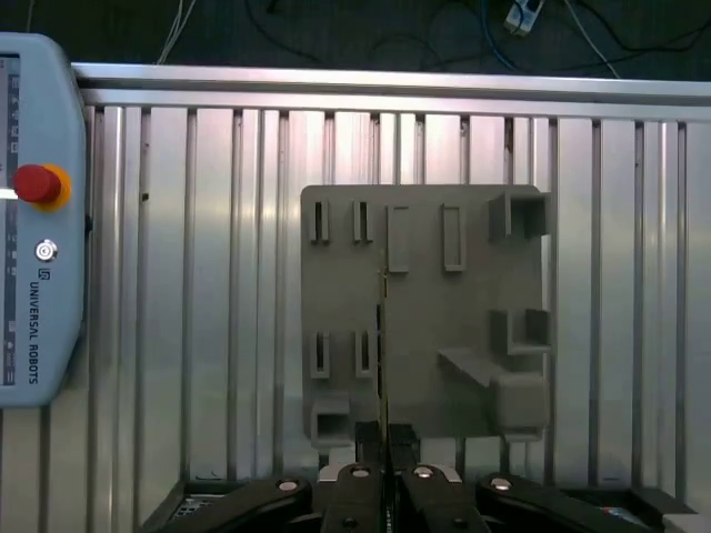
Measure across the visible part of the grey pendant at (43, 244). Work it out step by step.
True span ≈ 29.1 cm
Edge pixels: (43, 36), (43, 405)
Span in the image = 405 - 36 = 369 px
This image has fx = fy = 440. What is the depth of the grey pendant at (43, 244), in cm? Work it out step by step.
Distance = focal length · true span / span in the image = 440 · 29.1 / 369 = 34.7 cm
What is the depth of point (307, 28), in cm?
118.8
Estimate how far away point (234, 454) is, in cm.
37.5
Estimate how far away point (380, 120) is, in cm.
38.7
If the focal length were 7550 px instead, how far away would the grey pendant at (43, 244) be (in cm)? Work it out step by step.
Distance = focal length · true span / span in the image = 7550 · 29.1 / 369 = 595.4 cm
